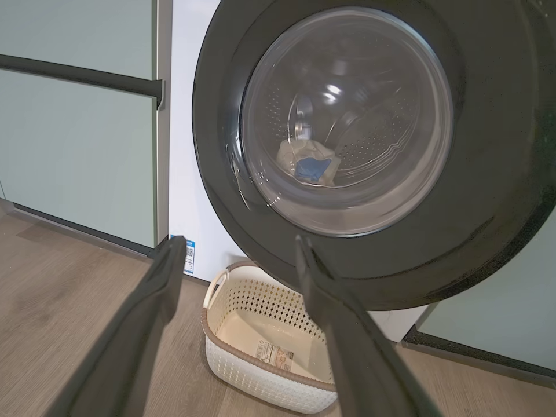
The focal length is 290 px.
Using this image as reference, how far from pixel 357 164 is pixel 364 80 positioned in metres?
0.14

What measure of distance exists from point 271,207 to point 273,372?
27.2 centimetres

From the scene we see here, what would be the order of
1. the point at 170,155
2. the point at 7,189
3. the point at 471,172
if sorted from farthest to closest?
the point at 7,189, the point at 170,155, the point at 471,172

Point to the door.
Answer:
[497, 173]

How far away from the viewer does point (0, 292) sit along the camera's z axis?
24.10 inches

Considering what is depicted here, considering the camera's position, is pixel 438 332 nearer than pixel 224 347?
No

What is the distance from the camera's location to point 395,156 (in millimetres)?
488

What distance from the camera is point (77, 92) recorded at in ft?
1.71

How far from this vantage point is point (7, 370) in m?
0.48

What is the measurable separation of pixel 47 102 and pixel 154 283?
71.0 cm

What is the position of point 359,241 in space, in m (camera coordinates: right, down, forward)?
(0.138, 0.056, 0.508)

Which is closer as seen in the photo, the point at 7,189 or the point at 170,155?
the point at 170,155

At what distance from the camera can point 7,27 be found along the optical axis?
1.532ft

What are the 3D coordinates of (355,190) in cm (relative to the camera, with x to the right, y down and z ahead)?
(13.7, -3.2, 52.9)

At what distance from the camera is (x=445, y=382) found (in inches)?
26.12

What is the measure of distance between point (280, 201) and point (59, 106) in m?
0.52

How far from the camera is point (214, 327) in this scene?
606 millimetres

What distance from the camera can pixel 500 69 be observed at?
0.37 metres
